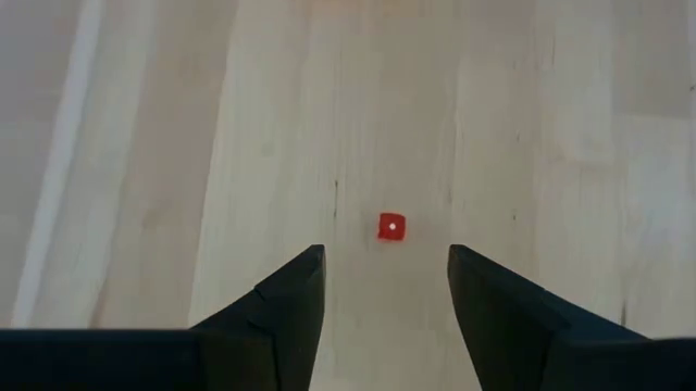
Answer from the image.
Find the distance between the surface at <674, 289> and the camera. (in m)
0.197
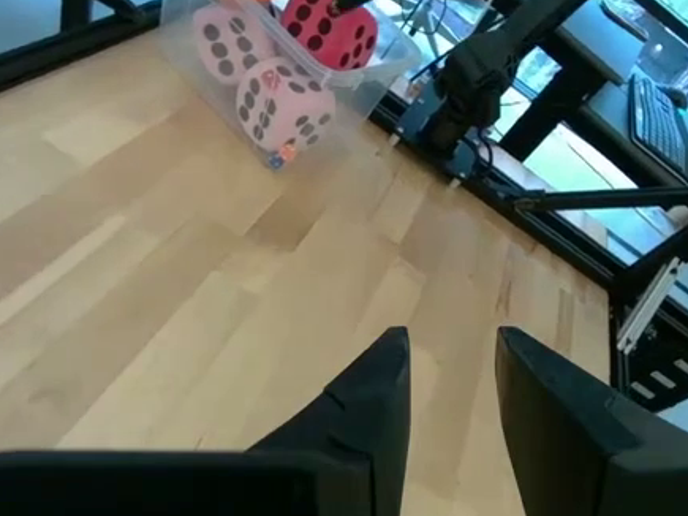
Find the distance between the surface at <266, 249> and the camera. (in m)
0.513
